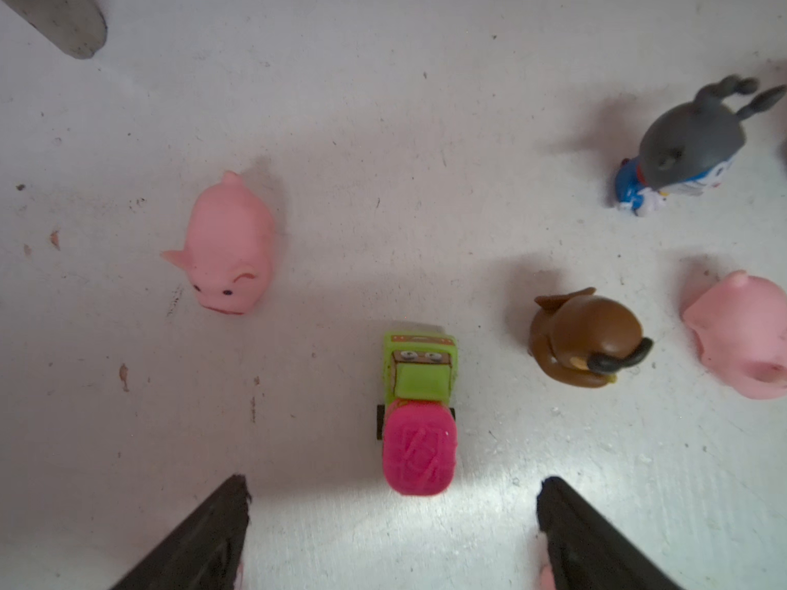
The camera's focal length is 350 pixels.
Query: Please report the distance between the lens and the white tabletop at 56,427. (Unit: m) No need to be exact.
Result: 0.14 meters
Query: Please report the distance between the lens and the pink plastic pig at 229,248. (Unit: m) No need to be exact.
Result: 0.13 meters
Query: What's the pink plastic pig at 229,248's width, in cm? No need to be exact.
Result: 4 centimeters
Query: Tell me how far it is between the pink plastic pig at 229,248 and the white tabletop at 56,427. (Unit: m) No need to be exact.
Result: 0.11 meters
